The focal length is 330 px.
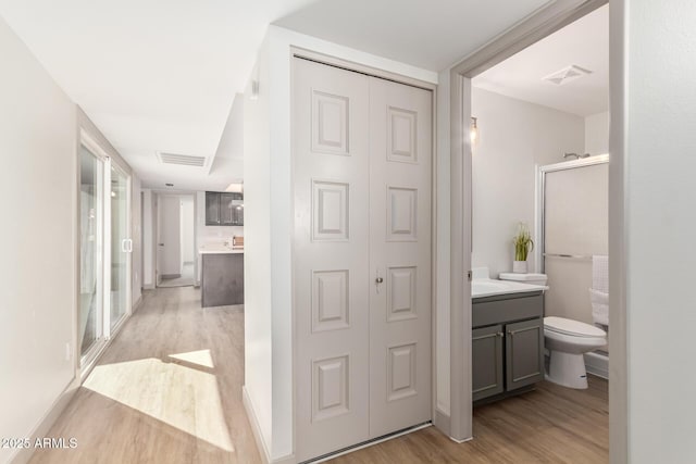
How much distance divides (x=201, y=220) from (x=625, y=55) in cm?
816

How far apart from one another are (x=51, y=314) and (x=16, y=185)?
3.06 ft

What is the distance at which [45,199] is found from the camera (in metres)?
2.11

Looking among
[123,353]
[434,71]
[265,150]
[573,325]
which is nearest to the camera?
[265,150]

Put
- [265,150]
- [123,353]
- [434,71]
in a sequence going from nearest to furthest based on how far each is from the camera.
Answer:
[265,150]
[434,71]
[123,353]

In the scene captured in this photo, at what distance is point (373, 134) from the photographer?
6.54 feet

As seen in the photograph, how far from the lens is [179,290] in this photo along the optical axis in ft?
24.2

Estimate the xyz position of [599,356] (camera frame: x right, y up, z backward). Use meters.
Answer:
(2.21, -1.10, -2.95)

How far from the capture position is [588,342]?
2574 mm

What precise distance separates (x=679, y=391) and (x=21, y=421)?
9.61ft

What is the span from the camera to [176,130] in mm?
3420

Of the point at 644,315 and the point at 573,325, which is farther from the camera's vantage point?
the point at 573,325

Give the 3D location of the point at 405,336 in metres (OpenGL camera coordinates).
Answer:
(0.36, -0.65, -2.10)

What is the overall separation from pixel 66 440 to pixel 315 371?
1639 mm

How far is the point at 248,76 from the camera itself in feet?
7.36

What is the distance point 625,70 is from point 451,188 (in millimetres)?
990

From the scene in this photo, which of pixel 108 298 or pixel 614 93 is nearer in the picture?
pixel 614 93

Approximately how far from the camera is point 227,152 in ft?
14.5

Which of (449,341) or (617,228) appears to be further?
(449,341)

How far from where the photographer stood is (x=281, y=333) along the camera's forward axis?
1708 mm

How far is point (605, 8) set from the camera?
6.40 feet

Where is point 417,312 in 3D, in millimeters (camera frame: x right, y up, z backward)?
(442, -515, -2145)

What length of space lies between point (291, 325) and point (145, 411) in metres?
1.51
